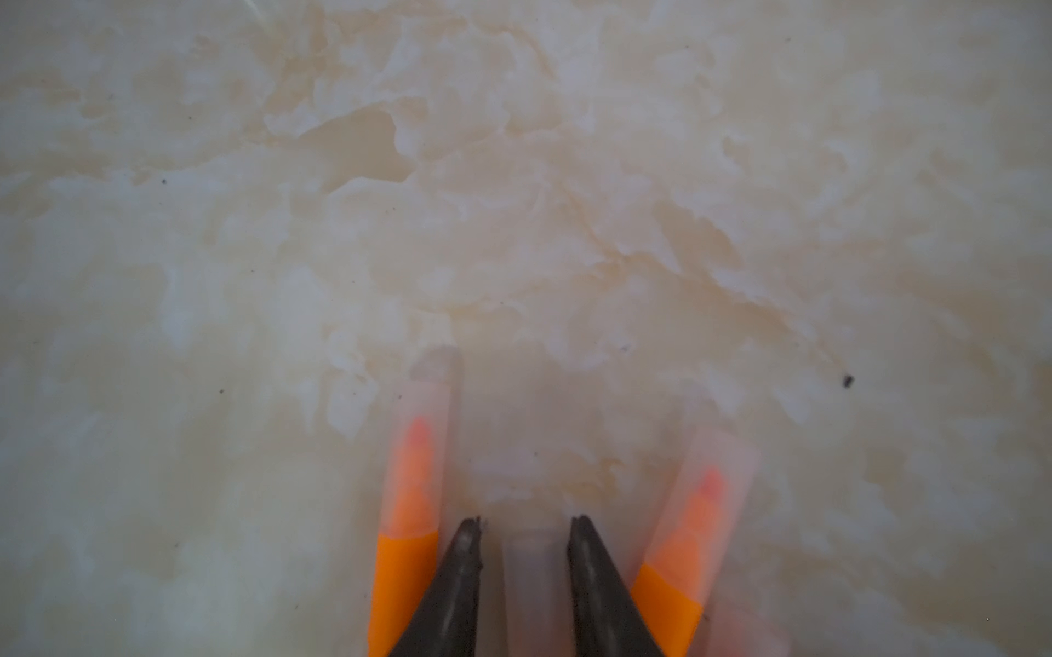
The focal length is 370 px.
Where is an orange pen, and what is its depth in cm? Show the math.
Location: (714, 480)
Edges: (657, 529), (723, 555)
Size in the image = √((723 − 657)² + (555 − 529)²) = 71 px
Actual size ≈ 1.8 cm
Distance = focal length × actual size ÷ size in the image = 370 × 1.8 ÷ 71 = 9.4 cm
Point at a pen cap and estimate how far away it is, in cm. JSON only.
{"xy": [411, 505], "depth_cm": 9.4}
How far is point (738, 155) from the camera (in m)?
0.115
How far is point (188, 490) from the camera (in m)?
0.108
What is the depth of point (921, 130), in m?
0.112
